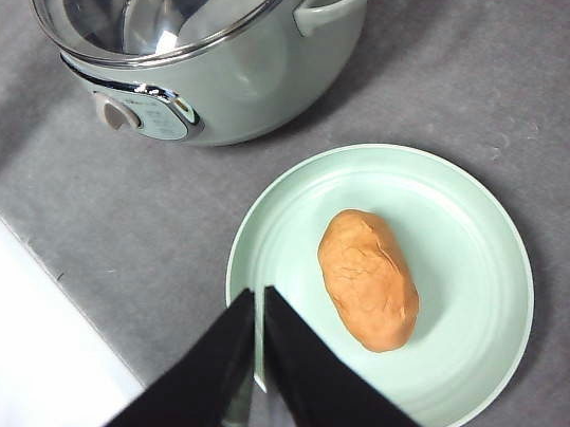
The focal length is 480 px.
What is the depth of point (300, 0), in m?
0.299
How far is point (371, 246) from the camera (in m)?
0.304
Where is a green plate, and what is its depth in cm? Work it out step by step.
Location: (458, 238)
Endpoints: (269, 187), (524, 350)
Span in pixels = √((524 − 269)² + (350 − 187)²) = 303 px
Actual span ≈ 19.5 cm
Distance from the camera = focal length × actual span / span in pixels = 480 × 19.5 / 303 = 30.9 cm
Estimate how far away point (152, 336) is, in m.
0.383
